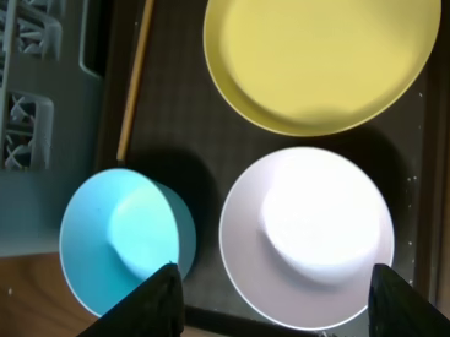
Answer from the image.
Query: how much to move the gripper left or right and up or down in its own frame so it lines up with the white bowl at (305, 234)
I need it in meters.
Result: Shift 0.025 m to the right and 0.113 m down.
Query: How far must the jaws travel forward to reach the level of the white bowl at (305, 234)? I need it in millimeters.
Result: Roughly 181 mm.
